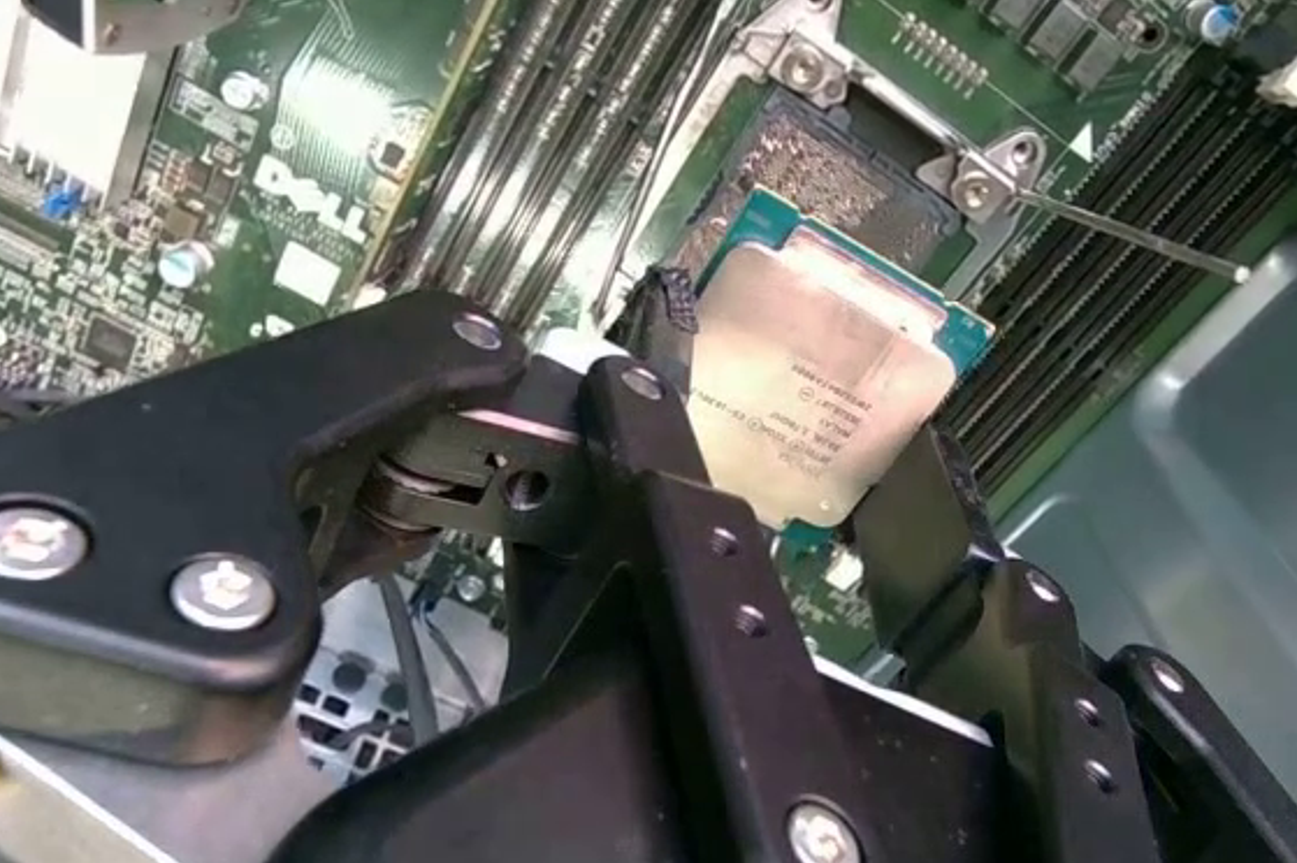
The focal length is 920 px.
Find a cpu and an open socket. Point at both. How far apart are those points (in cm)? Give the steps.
Cpu: pixel (824, 386), depth ~ 15.1 cm
Open socket: pixel (829, 156), depth ~ 20.1 cm
Gap in the image plane ~ 5.5 cm
Depth gap = 20.1 - 15.1 = 5.0 cm
Straight-line distance = sqrt(gap in the image plane**2 + depth gap**2) = sqrt(5.5**2 + 5.0**2) = 7.4 cm
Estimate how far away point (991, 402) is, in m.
0.234
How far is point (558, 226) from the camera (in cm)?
21.0
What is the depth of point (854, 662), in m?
0.285
